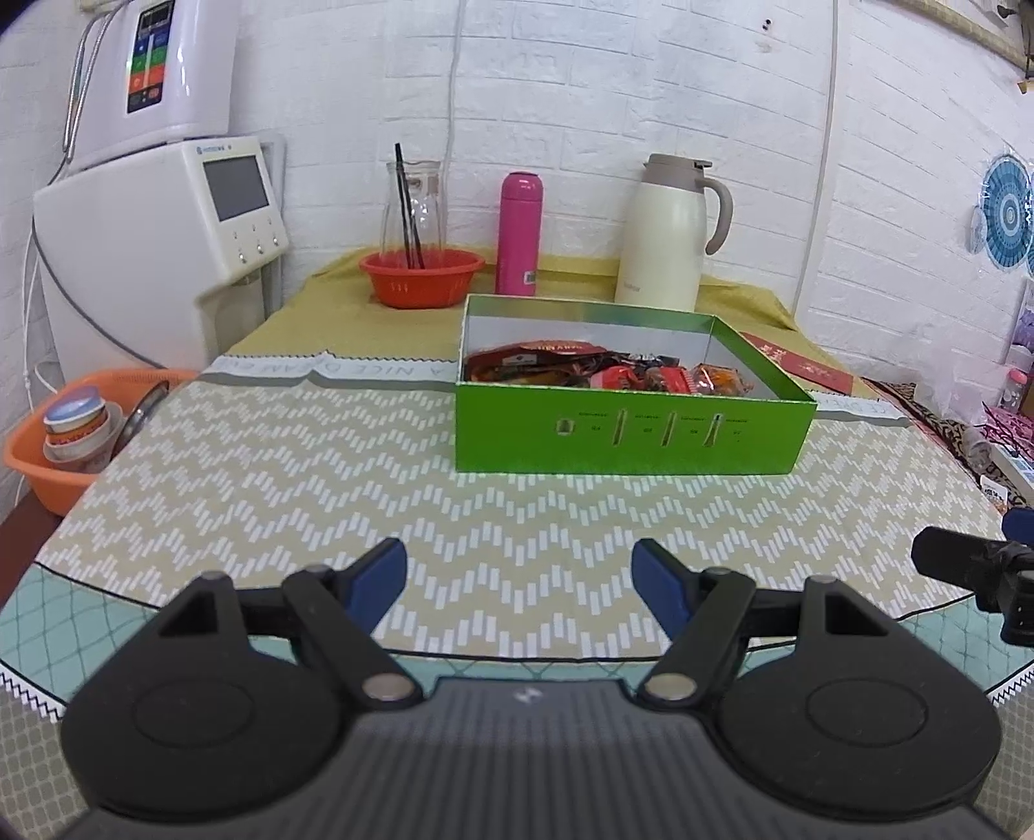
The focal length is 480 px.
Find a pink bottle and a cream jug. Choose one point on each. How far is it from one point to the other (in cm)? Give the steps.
Pink bottle: at (519, 234), depth ≈ 67.8 cm
Cream jug: at (669, 234), depth ≈ 65.5 cm
Gap across the image ≈ 22.4 cm
Depth gap = 67.8 - 65.5 = 2.3 cm
Total distance = sqrt(gap across the image^2 + depth gap^2) = sqrt(22.4^2 + 2.3^2) = 22.5 cm
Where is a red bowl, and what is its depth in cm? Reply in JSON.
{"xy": [422, 278], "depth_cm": 61.2}
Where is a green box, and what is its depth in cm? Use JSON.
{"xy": [631, 433], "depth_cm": 33.3}
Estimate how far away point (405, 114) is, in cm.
64.2
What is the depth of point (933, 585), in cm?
25.9
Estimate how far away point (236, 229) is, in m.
0.558
